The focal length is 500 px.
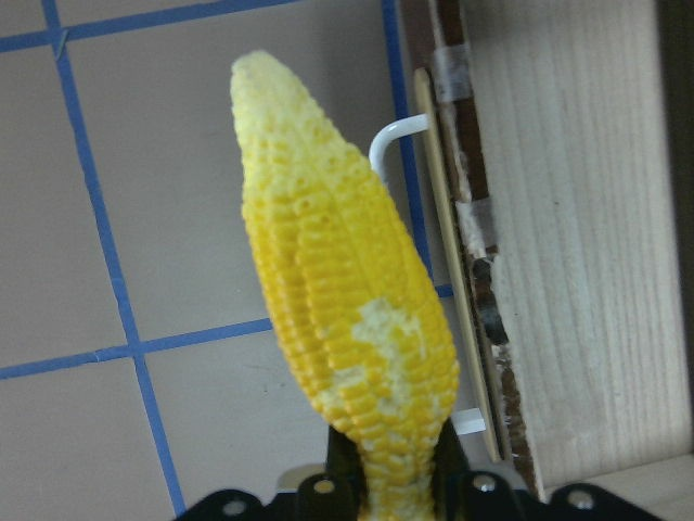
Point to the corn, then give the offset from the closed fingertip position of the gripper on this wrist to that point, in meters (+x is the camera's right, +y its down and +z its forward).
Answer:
(348, 326), offset (-0.013, -0.042, -0.041)

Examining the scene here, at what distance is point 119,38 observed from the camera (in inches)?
14.63

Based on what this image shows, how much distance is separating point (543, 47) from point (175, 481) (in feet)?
1.423

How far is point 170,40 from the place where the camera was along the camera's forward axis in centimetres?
37.4

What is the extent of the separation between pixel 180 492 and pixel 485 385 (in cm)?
32.1

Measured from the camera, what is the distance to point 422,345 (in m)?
0.124

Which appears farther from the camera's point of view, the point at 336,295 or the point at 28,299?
the point at 28,299

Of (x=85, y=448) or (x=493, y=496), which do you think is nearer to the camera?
(x=493, y=496)

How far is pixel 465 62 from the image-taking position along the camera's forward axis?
19.6 cm

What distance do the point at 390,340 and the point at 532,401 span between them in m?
0.217

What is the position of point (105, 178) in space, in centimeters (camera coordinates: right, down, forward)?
(-18.9, -6.5, 38.9)

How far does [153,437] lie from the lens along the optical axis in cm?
43.1

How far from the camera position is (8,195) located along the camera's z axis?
38.8 centimetres

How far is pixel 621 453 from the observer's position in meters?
0.311

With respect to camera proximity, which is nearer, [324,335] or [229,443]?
[324,335]

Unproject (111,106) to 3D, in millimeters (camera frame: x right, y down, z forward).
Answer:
(-180, -118, 380)

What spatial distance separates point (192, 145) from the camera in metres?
0.388

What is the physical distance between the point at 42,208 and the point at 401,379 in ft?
1.230
